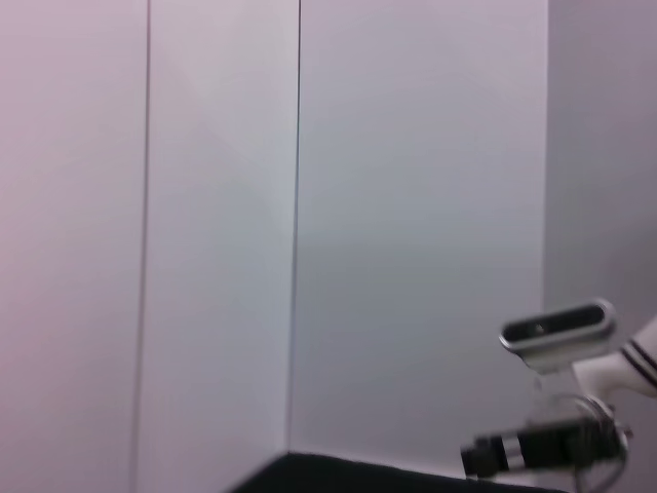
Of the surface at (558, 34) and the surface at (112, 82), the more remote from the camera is the surface at (558, 34).
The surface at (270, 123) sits 879 millimeters from the camera.
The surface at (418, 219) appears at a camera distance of 933 millimeters.
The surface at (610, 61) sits 924 millimeters from the camera.
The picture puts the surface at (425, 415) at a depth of 947 millimeters.
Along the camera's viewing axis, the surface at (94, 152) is 587 millimeters out.
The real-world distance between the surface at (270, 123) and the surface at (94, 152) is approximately 335 millimeters.
